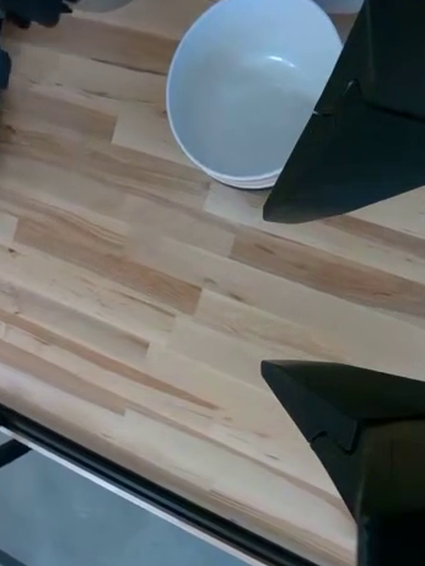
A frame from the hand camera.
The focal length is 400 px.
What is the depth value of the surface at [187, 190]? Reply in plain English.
The image puts the surface at [187, 190] at a depth of 49.8 cm.
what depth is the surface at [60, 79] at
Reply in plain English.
The surface at [60, 79] lies at roughly 54.2 cm from the camera.
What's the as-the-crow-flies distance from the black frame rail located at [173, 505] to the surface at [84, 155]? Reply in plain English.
Measured in 3D, the distance from the black frame rail located at [173, 505] to the surface at [84, 155] is 47.7 cm.
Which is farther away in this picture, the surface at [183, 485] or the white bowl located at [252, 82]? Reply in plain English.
Measured from the camera, the farther of the surface at [183, 485] and the white bowl located at [252, 82] is the surface at [183, 485].
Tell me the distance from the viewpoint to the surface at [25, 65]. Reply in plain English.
Along the camera's viewing axis, the surface at [25, 65] is 55.7 cm out.
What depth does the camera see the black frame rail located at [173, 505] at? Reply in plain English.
Seen from the camera, the black frame rail located at [173, 505] lies at a depth of 50.2 cm.
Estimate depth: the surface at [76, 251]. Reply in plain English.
The image puts the surface at [76, 251] at a depth of 54.4 cm.
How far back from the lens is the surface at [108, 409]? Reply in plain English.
In camera coordinates, the surface at [108, 409] has a depth of 53.8 cm.
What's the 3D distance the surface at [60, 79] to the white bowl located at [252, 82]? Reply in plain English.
As the crow flies, the surface at [60, 79] to the white bowl located at [252, 82] is 27.8 cm.
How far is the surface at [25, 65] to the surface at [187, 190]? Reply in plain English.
The segment joining the surface at [25, 65] and the surface at [187, 190] has a length of 28.9 cm.
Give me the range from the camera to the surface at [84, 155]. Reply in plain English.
The camera is separated from the surface at [84, 155] by 53.7 cm.
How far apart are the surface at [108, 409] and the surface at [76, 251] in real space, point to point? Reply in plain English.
Measured in 3D, the distance from the surface at [108, 409] to the surface at [76, 251] is 22.2 cm.
